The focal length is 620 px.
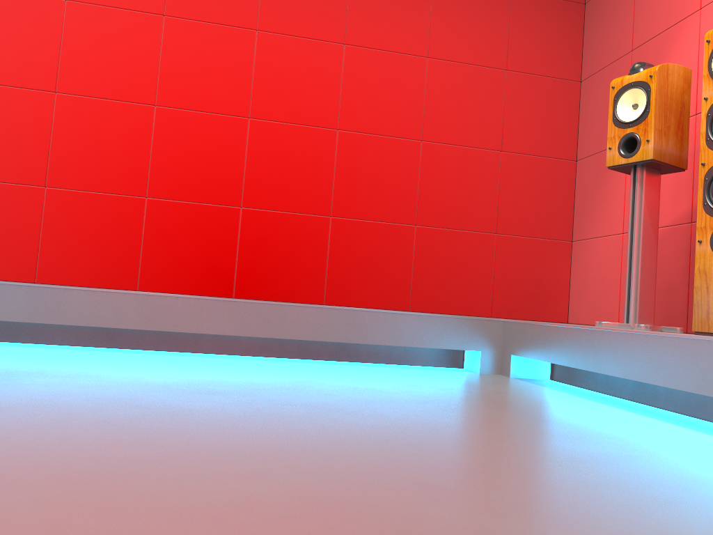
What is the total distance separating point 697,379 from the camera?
64.2 inches

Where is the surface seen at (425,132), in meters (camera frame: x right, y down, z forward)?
(0.40, -0.79, 3.62)

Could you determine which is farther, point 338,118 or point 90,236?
point 338,118

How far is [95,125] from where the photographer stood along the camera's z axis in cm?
326

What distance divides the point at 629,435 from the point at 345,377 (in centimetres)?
103

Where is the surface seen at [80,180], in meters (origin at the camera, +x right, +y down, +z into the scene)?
(-1.44, -0.46, 3.23)

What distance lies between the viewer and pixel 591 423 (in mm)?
1637

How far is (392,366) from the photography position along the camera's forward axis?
2790 millimetres

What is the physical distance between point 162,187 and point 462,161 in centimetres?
172

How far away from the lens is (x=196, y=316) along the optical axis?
254cm

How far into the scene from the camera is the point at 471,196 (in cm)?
366

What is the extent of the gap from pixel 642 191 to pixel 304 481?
2.00m

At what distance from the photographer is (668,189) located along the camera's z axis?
2967 mm

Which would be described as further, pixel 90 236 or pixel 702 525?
pixel 90 236

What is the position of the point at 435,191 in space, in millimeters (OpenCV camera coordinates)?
(463, -447, 3617)

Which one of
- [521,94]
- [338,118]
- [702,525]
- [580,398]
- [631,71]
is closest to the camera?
[702,525]

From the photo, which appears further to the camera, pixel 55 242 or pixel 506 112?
pixel 506 112

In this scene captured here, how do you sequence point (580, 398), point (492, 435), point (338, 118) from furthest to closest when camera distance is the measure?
point (338, 118) → point (580, 398) → point (492, 435)

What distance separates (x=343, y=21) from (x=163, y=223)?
1.54m

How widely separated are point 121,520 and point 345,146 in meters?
2.99

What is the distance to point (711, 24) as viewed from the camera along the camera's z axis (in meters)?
2.79

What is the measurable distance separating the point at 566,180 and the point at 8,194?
3.14 metres

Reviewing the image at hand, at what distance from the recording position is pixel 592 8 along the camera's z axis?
3778 millimetres
